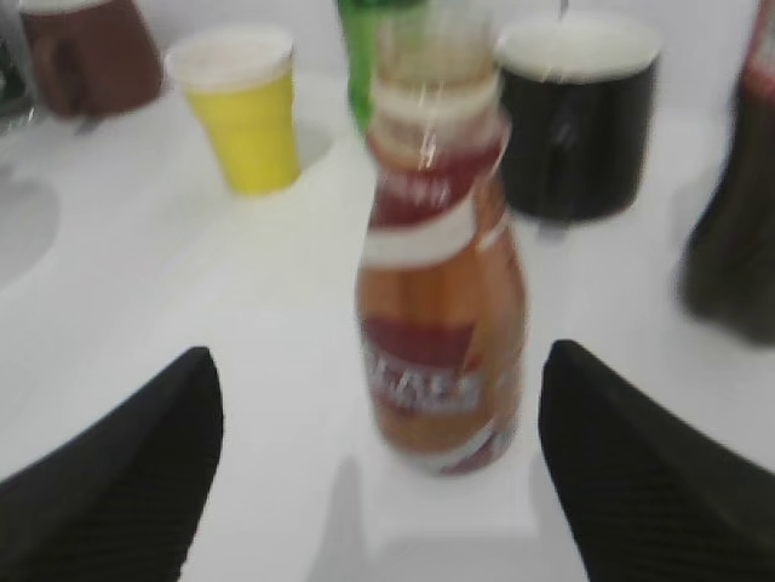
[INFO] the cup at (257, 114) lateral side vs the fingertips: left
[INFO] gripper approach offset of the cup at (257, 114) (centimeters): 28.7
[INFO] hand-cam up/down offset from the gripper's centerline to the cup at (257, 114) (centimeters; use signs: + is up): 0.6
